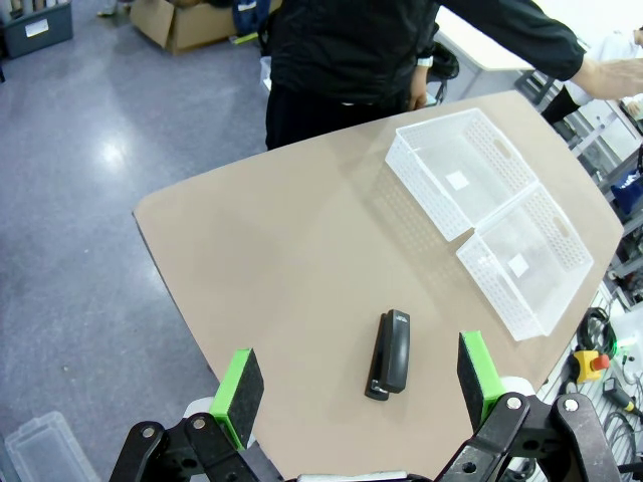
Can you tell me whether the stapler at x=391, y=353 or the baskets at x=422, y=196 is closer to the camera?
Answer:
stapler
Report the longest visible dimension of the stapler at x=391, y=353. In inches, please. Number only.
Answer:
4.8
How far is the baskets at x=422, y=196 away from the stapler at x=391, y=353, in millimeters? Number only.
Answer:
299
